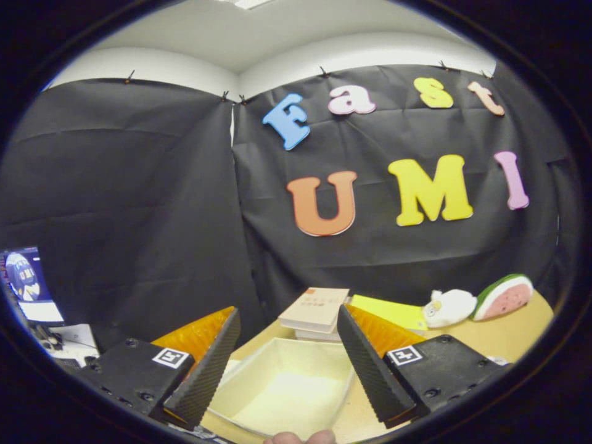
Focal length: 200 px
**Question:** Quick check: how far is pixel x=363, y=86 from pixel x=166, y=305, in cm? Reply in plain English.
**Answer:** As the crow flies, pixel x=363, y=86 to pixel x=166, y=305 is 151 cm.

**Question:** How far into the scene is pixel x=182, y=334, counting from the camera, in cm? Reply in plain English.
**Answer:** From where the picture was taken, pixel x=182, y=334 is about 9 cm away.

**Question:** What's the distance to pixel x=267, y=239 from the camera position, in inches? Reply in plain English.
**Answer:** In this image, the depth of pixel x=267, y=239 is roughly 38 in.

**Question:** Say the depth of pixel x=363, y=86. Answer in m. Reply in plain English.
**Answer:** From the viewpoint of this photo, pixel x=363, y=86 is 0.75 m away.

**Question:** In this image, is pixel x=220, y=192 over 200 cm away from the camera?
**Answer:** no

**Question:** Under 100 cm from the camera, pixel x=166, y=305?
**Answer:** yes

